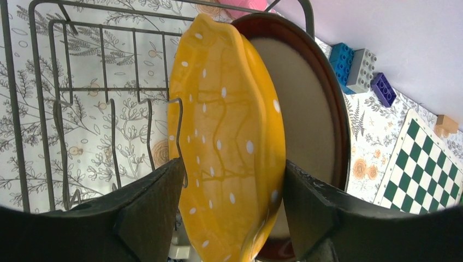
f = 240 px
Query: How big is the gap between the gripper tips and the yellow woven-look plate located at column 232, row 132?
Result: My estimate: 0.020m.
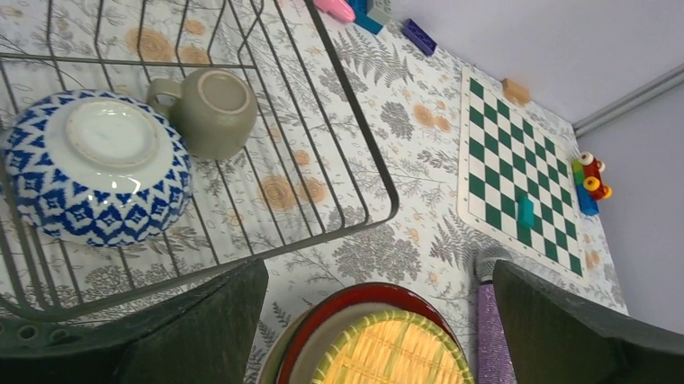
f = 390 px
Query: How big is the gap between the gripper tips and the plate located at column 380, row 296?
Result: My estimate: 0.203m.
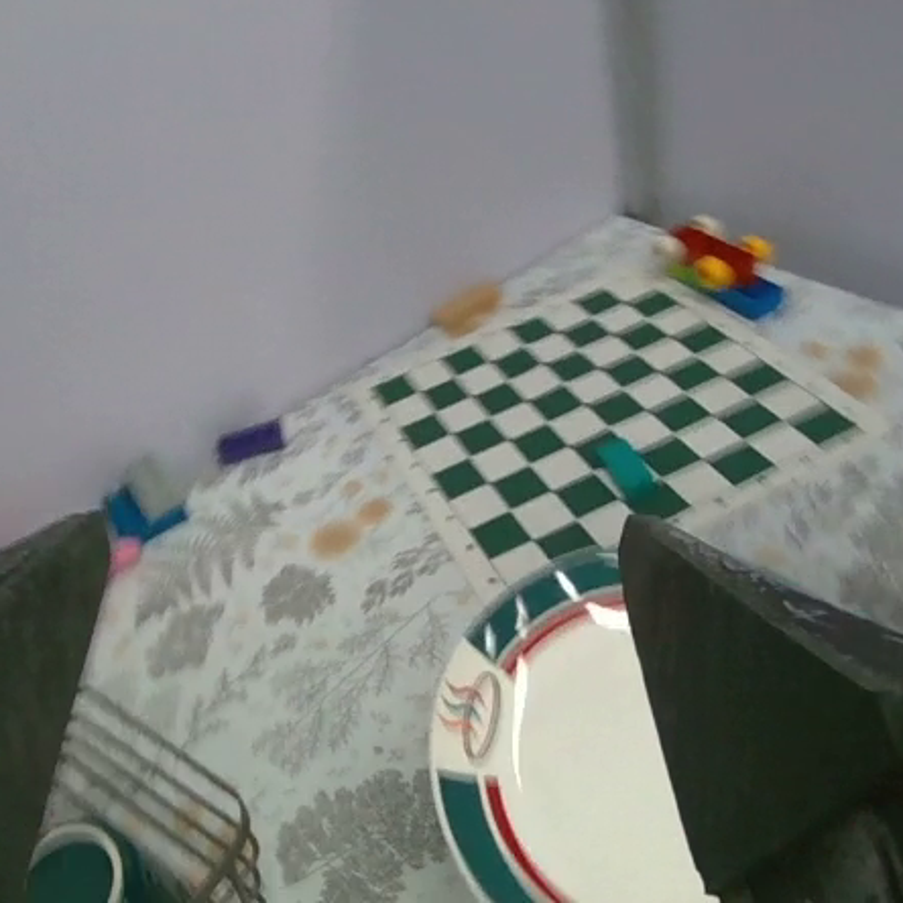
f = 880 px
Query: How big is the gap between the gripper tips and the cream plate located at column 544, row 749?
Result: My estimate: 0.277m.
